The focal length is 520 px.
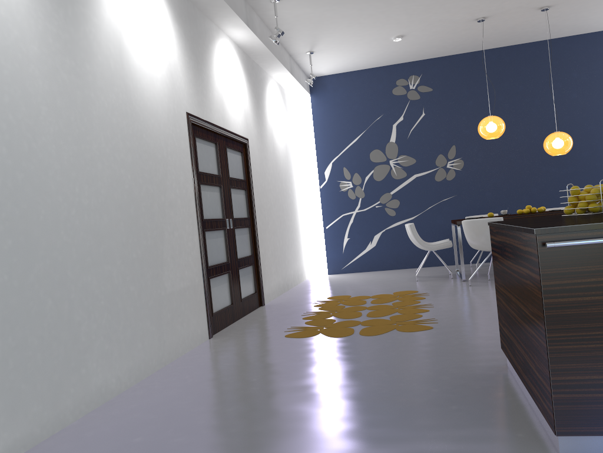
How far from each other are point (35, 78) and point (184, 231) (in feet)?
6.16

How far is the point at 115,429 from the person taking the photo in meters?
2.69

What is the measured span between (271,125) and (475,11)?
3.14 meters

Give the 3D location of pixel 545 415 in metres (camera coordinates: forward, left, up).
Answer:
(2.05, -0.96, -0.74)

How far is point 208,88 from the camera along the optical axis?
5309mm

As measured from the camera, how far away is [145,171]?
3896 mm

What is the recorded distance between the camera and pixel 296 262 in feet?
27.3

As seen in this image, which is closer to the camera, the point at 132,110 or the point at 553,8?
the point at 132,110

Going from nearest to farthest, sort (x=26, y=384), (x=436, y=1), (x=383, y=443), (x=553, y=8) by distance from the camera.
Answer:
1. (x=383, y=443)
2. (x=26, y=384)
3. (x=436, y=1)
4. (x=553, y=8)

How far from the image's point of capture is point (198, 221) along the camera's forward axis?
472 centimetres

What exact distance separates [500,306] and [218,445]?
1.72 meters

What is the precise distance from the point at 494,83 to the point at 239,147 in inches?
190

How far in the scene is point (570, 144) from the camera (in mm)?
6852

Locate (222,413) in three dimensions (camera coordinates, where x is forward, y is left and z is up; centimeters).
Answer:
(277, 42, -99)

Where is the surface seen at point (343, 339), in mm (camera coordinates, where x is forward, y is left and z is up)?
(4188, -333, -904)

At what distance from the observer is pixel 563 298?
1.89m

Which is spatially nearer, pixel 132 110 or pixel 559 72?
pixel 132 110

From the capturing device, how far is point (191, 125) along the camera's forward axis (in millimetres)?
4769

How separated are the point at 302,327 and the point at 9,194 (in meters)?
2.89

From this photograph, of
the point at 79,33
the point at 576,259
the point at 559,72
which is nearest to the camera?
the point at 576,259

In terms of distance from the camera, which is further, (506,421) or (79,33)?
(79,33)

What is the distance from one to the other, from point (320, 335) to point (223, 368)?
102 cm

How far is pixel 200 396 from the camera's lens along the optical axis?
3.09m
